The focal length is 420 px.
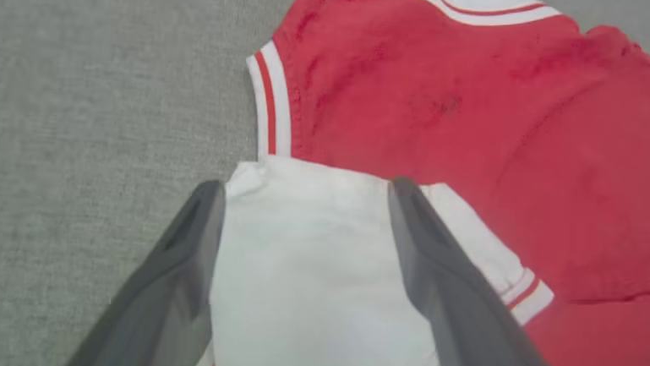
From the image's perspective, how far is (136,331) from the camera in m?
0.066

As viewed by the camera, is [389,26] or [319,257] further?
[389,26]

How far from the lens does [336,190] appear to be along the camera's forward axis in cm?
17.7

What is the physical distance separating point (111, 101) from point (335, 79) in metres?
0.097

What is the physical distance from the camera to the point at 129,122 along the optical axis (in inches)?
6.60

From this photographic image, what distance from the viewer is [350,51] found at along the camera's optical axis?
198 millimetres

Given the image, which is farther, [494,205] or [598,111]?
[598,111]

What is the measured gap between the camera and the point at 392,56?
211 millimetres

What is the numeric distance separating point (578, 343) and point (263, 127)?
18.4cm

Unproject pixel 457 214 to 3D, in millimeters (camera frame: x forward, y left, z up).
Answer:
(191, -61, -14)

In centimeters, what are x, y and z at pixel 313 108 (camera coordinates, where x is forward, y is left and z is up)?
(18.7, 0.5, 3.4)

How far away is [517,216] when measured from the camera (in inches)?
8.27

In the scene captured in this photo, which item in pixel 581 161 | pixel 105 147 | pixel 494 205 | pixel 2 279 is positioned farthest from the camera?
pixel 581 161

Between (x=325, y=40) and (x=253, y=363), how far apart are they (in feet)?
0.466

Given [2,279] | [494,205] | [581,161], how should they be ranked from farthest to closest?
[581,161], [494,205], [2,279]

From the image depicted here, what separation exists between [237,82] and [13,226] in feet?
0.339

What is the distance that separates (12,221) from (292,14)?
145mm

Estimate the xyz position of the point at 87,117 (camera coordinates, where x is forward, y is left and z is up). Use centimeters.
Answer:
(16.3, 9.5, 2.6)

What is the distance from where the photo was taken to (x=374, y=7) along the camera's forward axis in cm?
21.1

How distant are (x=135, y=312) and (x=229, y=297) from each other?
0.304 ft

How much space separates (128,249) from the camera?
0.504 ft

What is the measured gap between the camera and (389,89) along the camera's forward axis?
0.672 feet

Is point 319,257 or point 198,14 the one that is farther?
point 198,14
